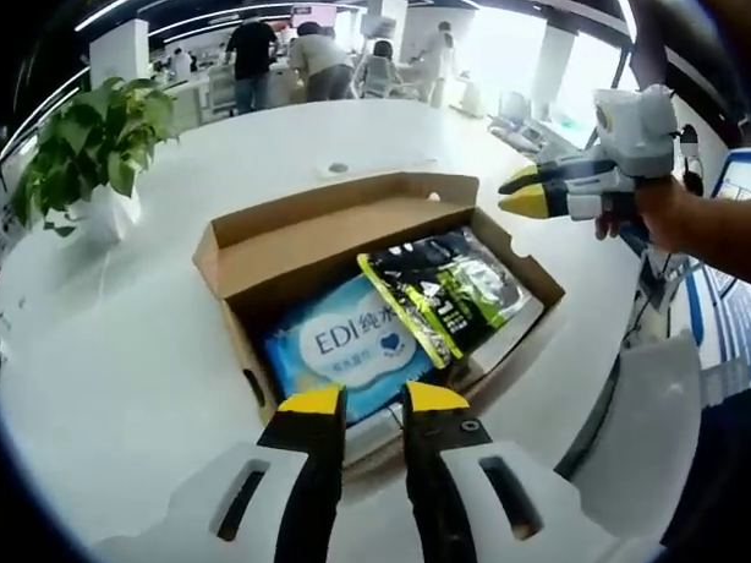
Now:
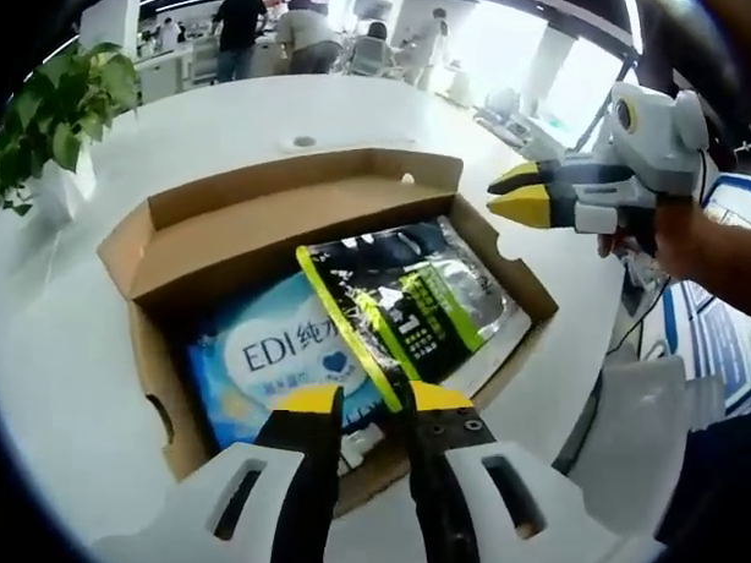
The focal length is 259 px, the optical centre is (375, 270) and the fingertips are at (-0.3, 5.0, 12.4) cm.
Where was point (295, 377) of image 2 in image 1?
[358, 356]
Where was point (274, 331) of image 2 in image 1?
[340, 320]
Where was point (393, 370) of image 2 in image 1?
[437, 342]
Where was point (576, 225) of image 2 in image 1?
[570, 213]
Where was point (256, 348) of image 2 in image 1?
[326, 335]
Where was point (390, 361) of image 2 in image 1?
[435, 335]
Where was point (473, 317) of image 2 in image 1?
[495, 303]
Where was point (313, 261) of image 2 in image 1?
[370, 265]
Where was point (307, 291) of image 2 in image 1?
[365, 289]
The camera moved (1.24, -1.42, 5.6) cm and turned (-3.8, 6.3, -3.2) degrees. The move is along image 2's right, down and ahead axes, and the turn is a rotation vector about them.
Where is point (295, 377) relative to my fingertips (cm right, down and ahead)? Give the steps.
Match in image 1: (358, 356)
Lens distortion: too large to triangulate
Depth by eye ≈ 15.4 cm
Right of the camera ≈ -5.3 cm
Down from the camera ≈ 7.0 cm
Offset = (right, down, depth) − fingertips = (-5.3, 7.0, 15.4) − (-0.3, 5.0, 12.4) = (-5.0, 2.0, 3.0) cm
Between the fingers? no
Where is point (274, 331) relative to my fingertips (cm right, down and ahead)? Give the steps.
Match in image 1: (340, 320)
Lens distortion: too large to triangulate
Depth by eye ≈ 16.2 cm
Right of the camera ≈ -6.8 cm
Down from the camera ≈ 4.1 cm
Offset = (right, down, depth) − fingertips = (-6.8, 4.1, 16.2) − (-0.3, 5.0, 12.4) = (-6.5, -0.9, 3.8) cm
Between the fingers? no
